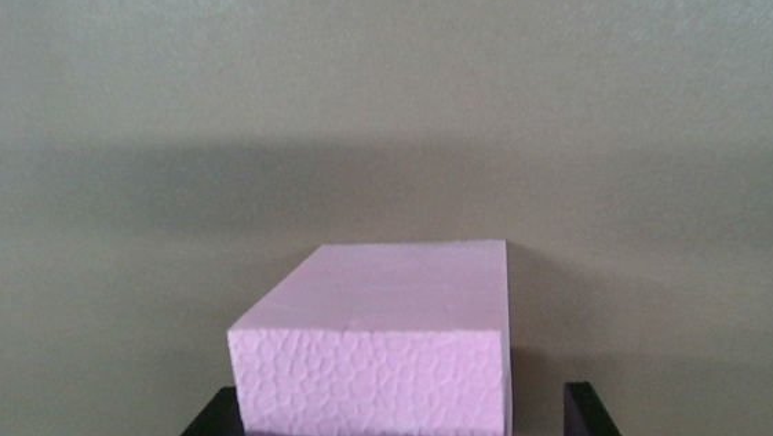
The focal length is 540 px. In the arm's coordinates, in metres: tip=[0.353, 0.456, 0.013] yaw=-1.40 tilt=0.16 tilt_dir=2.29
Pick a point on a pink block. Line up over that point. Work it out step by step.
Pink block: pixel (372, 359)
Going straight down, the gripper lands at: (409, 391)
Gap right in the image ≈ 0.003 m
Gap up in the image ≈ 0.037 m
Image right, in the arm's axes = (cos(yaw), sin(yaw)) = (cos(-1.40), sin(-1.40)) = (0.170, -0.985)
Image up, in the arm's axes = (-sin(yaw), cos(yaw)) = (0.985, 0.170)
Move = gap right · image right + gap up · image up = 0.003 · (0.170, -0.985) + 0.037 · (0.985, 0.170) = (0.037, 0.003) m
Goal = tip + move = (0.353, 0.456) + (0.037, 0.003) = (0.390, 0.459) m
Length of the move = √(0.037² + 0.003²) = 0.037 m
Lined up to begin with (within 0.02 m)? 0.037 ≥ 0.02, so no
